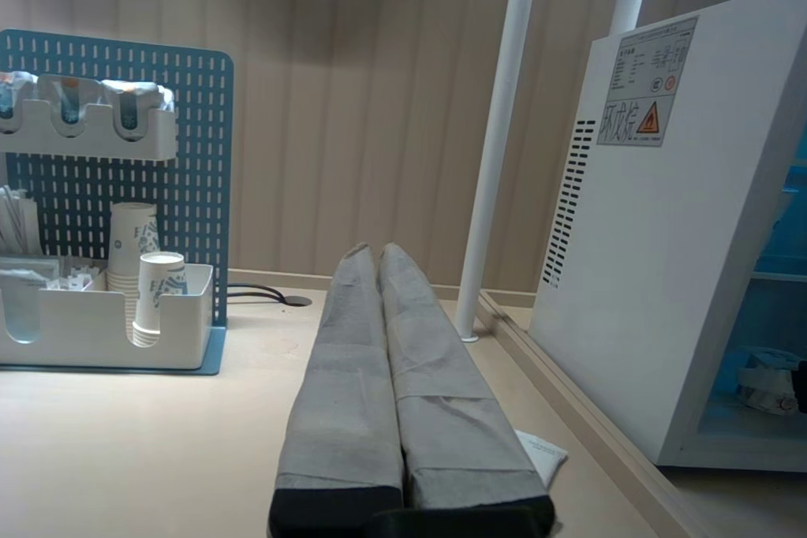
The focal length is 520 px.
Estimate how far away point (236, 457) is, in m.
0.50
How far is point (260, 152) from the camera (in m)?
0.95
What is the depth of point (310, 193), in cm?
98.5
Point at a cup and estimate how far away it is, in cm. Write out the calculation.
Pixel: (161, 270)
Edges: (139, 289), (185, 293)
Span in pixels = √((185 - 139)² + (293 - 289)²) = 46 px
Actual span ≈ 5.4 cm
Distance = focal length · actual span / span in pixels = 520 · 5.4 / 46 = 61.0 cm
